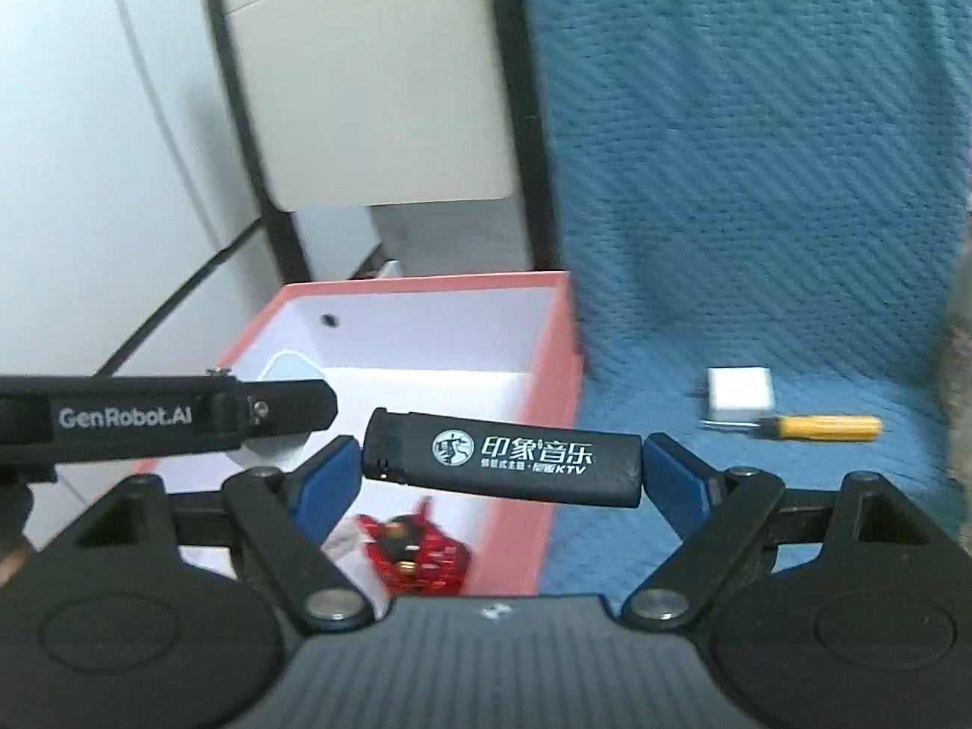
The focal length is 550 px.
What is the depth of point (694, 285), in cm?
42.1
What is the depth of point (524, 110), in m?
0.397
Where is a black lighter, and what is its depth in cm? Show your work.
Pixel: (501, 460)
Edges: (499, 497), (506, 423)
Size in pixels = sqrt((506 - 499)**2 + (497 - 423)**2) = 74 px
Real size ~ 1.8 cm
Distance from the camera = focal length * real size / size in pixels = 550 * 1.8 / 74 = 13.4 cm
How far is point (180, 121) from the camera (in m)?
0.592
